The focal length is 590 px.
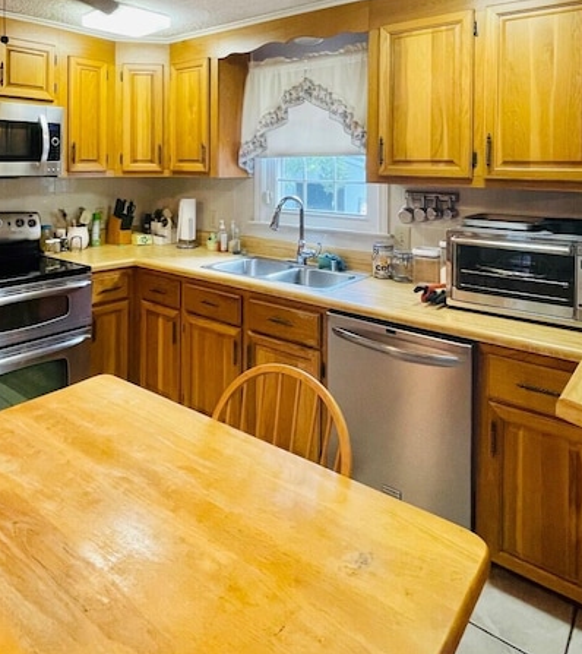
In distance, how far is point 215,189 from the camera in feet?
12.4

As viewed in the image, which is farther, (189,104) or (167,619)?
(189,104)

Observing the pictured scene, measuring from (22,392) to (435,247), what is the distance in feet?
7.04

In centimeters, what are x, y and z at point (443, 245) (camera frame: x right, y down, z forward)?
(70, -39, 281)

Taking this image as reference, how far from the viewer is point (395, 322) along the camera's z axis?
7.70ft

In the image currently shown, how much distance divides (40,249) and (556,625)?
10.1 feet

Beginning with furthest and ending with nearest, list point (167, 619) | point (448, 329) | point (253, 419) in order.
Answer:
point (253, 419), point (448, 329), point (167, 619)

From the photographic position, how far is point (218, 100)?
3270mm

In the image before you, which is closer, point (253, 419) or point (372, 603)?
point (372, 603)

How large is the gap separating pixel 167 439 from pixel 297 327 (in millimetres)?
1329

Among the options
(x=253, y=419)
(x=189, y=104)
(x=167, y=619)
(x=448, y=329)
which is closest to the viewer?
(x=167, y=619)

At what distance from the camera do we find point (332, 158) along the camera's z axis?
10.8 ft

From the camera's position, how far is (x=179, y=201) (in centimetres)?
399

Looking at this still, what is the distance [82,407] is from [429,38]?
6.58 feet

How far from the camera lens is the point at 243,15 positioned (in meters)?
2.93

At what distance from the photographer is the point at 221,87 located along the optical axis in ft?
10.8

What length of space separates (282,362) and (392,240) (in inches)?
34.0

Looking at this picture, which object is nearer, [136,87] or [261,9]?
[261,9]

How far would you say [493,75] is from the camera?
2.30 meters

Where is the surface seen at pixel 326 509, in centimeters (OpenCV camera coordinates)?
(6, 35, 118)

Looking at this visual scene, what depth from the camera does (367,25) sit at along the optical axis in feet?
8.55

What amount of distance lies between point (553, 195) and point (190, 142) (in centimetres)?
195

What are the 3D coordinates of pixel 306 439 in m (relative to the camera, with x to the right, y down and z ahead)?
(0.04, 0.31, 1.70)
